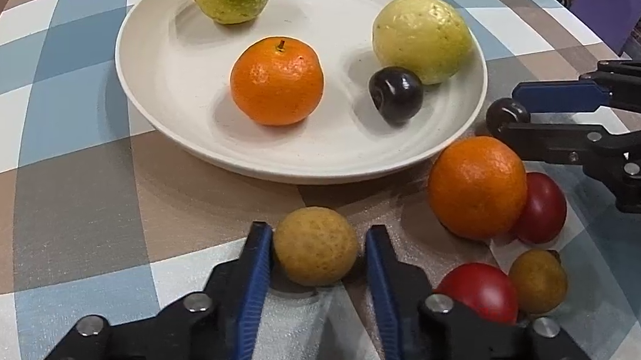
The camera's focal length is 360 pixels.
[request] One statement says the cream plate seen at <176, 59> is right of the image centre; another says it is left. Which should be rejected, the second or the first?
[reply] The first
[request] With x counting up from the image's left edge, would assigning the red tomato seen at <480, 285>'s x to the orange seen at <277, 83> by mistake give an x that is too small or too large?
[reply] Too large
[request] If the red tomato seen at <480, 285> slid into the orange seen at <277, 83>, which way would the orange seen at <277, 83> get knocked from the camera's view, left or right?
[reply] Left
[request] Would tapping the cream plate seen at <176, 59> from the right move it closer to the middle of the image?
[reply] No
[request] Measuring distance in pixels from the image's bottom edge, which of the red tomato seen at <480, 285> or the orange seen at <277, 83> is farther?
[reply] The orange
